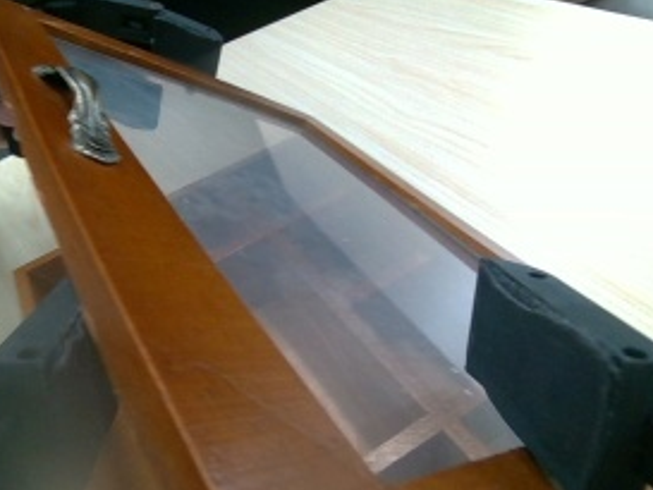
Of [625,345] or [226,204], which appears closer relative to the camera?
[625,345]

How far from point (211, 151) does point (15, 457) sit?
6.39 inches

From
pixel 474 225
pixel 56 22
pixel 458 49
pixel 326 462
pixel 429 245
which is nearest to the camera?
pixel 326 462

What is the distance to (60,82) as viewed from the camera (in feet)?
0.51

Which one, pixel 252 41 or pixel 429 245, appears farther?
pixel 252 41

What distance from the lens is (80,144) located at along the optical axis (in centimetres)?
11.1

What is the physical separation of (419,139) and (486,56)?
0.14m

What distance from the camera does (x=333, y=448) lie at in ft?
0.23

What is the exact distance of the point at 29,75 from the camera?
0.497ft

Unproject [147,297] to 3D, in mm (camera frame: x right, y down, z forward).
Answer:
(-27, 8, 75)

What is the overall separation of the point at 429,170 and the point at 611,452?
1.027 feet

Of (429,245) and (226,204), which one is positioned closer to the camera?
(226,204)

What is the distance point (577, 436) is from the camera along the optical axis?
0.08m

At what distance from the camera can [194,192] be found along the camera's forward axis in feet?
0.58

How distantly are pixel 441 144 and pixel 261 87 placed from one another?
0.20 meters

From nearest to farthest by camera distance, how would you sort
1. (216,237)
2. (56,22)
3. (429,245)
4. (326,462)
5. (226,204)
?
(326,462)
(216,237)
(226,204)
(56,22)
(429,245)

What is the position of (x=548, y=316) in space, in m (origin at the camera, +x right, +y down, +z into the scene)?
(0.035, 0.011, 0.087)

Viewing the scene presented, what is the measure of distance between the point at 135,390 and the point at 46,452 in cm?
1.9

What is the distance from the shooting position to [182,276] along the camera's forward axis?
85 mm

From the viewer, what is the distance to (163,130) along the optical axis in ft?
0.66

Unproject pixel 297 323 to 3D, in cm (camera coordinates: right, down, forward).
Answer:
(-0.8, 2.2, 14.3)

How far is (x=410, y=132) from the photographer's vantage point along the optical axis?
1.365 feet

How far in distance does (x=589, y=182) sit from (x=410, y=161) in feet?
0.37
